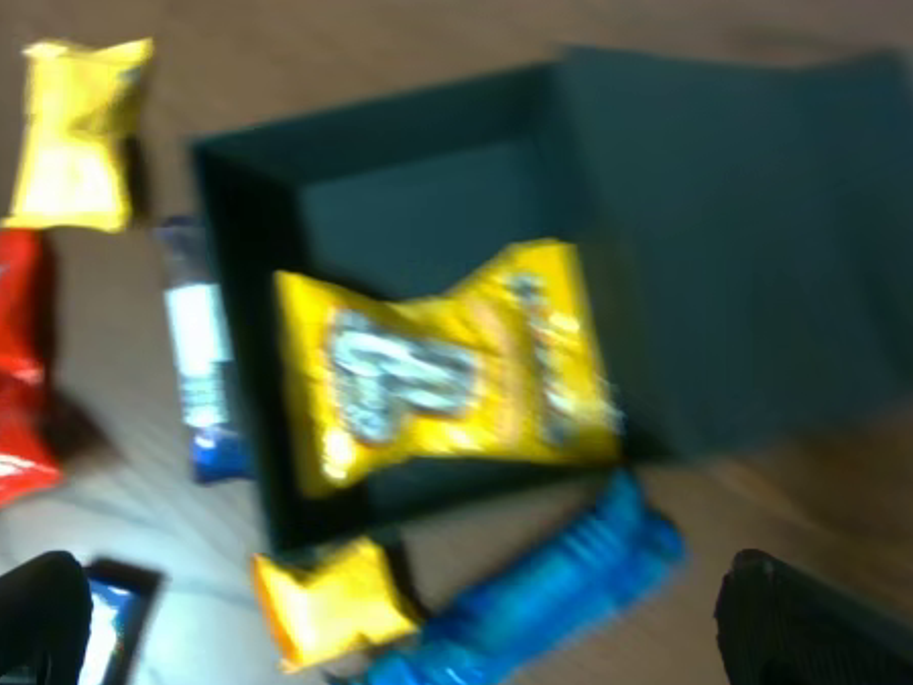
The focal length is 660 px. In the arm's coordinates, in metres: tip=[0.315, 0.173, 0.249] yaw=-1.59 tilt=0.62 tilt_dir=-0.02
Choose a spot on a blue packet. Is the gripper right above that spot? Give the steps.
Blue packet: pixel (578, 580)
Going straight down, the gripper lands at: (394, 529)
Offset right in the picture ≈ 0.083 m
Offset up in the picture ≈ -0.023 m
Picture right, in the arm's axes = (cos(yaw), sin(yaw)) = (cos(-1.59), sin(-1.59)) = (-0.019, -1.000)
Picture up, in the arm's axes = (-sin(yaw), cos(yaw)) = (1.000, -0.019)
Move = offset right · picture right + offset up · picture up = 0.083 · (-0.019, -1.000) + (-0.023) · (1.000, -0.019) = (-0.025, -0.083) m
Target = tip + move = (0.315, 0.173) + (-0.025, -0.083) = (0.290, 0.090) m
Distance to move = √((-0.025)² + (-0.083)²) = 0.087 m
Lined up (within 0.02 m)? 0.087 ≥ 0.02, so no
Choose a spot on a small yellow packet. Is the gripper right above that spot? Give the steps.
Small yellow packet: pixel (334, 606)
Going straight down, the gripper lands at: (394, 529)
Offset right in the picture ≈ -0.028 m
Offset up in the picture ≈ -0.038 m
Picture right, in the arm's axes = (cos(yaw), sin(yaw)) = (cos(-1.59), sin(-1.59)) = (-0.019, -1.000)
Picture up, in the arm's axes = (-sin(yaw), cos(yaw)) = (1.000, -0.019)
Move = offset right · picture right + offset up · picture up = -0.028 · (-0.019, -1.000) + (-0.038) · (1.000, -0.019) = (-0.037, 0.029) m
Target = tip + move = (0.315, 0.173) + (-0.037, 0.029) = (0.278, 0.202) m
Distance to move = √((-0.037)² + 0.029²) = 0.047 m
Lined up (within 0.02 m)? 0.047 ≥ 0.02, so no
